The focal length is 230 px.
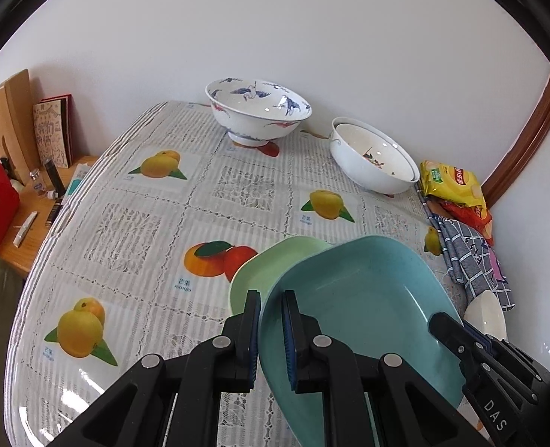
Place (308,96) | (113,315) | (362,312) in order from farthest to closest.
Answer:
(308,96), (113,315), (362,312)

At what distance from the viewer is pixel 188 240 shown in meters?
0.235

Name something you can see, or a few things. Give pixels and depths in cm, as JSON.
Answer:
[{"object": "teal plate", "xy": [363, 308], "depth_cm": 14.1}, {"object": "blue-patterned bowl", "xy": [257, 107], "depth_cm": 41.0}, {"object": "light green plate", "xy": [269, 266], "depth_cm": 21.6}]

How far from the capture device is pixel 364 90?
408mm

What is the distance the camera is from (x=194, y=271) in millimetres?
217

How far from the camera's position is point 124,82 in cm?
37.4

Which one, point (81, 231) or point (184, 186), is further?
point (184, 186)

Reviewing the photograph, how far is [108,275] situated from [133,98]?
0.446 meters

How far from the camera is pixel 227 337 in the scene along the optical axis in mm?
79

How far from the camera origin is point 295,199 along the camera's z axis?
312 millimetres

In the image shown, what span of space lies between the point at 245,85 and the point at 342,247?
38.7cm

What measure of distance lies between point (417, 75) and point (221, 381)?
0.584 meters

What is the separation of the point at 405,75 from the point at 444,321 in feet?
1.595

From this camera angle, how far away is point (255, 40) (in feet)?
1.125

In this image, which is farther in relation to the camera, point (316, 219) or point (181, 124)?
point (181, 124)

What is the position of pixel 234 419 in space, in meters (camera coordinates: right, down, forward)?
(-0.033, 0.164, 0.139)

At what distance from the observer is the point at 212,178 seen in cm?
30.1

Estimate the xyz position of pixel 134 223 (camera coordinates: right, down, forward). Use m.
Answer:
(-0.158, -0.002, 0.226)
